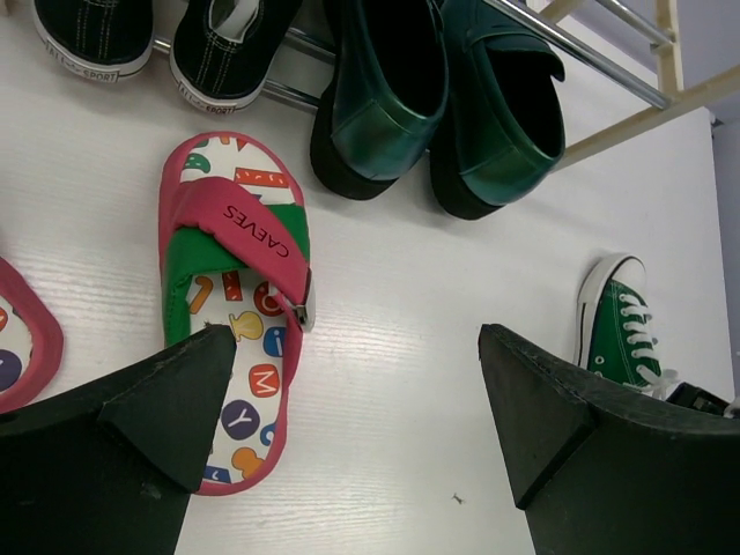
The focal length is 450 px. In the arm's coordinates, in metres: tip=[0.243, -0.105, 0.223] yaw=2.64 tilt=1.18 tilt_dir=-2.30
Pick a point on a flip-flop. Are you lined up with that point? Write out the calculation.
Flip-flop: at (216, 191)
Spot straight below the gripper: (225, 364)
Gap right in the picture ≈ -0.028 m
Gap up in the picture ≈ 0.099 m
Picture right, in the arm's axes = (cos(yaw), sin(yaw)) = (cos(2.64), sin(2.64)) = (-0.877, 0.481)
Picture up, in the arm's axes = (-sin(yaw), cos(yaw)) = (-0.481, -0.877)
Move = gap right * picture right + gap up * picture up = -0.028 * (-0.877, 0.481) + 0.099 * (-0.481, -0.877) = (-0.023, -0.100) m
Goal = tip + move = (0.243, -0.105) + (-0.023, -0.100) = (0.220, -0.205) m
Length of the move = sqrt((-0.023)^2 + (-0.100)^2) = 0.103 m
Lined up (within 0.02 m)? 0.103 >= 0.02, so no
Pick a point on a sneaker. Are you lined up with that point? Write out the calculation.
Sneaker: at (615, 341)
Spot straight below the gripper: (225, 364)
Gap right in the picture ≈ 0.395 m
Gap up in the picture ≈ 0.031 m
Picture right, in the arm's axes = (cos(yaw), sin(yaw)) = (cos(2.64), sin(2.64)) = (-0.877, 0.481)
Picture up, in the arm's axes = (-sin(yaw), cos(yaw)) = (-0.481, -0.877)
Move = gap right * picture right + gap up * picture up = 0.395 * (-0.877, 0.481) + 0.031 * (-0.481, -0.877) = (-0.361, 0.163) m
Goal = tip + move = (0.243, -0.105) + (-0.361, 0.163) = (-0.118, 0.058) m
Length of the move = sqrt((-0.361)^2 + 0.163^2) = 0.396 m
Lined up (within 0.02 m)? 0.396 >= 0.02, so no
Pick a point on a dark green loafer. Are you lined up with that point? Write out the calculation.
Dark green loafer: at (382, 109)
Spot straight below the gripper: (225, 364)
Gap right in the picture ≈ 0.062 m
Gap up in the picture ≈ 0.156 m
Picture right, in the arm's axes = (cos(yaw), sin(yaw)) = (cos(2.64), sin(2.64)) = (-0.877, 0.481)
Picture up, in the arm's axes = (-sin(yaw), cos(yaw)) = (-0.481, -0.877)
Move = gap right * picture right + gap up * picture up = 0.062 * (-0.877, 0.481) + 0.156 * (-0.481, -0.877) = (-0.129, -0.107) m
Goal = tip + move = (0.243, -0.105) + (-0.129, -0.107) = (0.114, -0.212) m
Length of the move = sqrt((-0.129)^2 + (-0.107)^2) = 0.168 m
Lined up (within 0.02 m)? 0.168 >= 0.02, so no
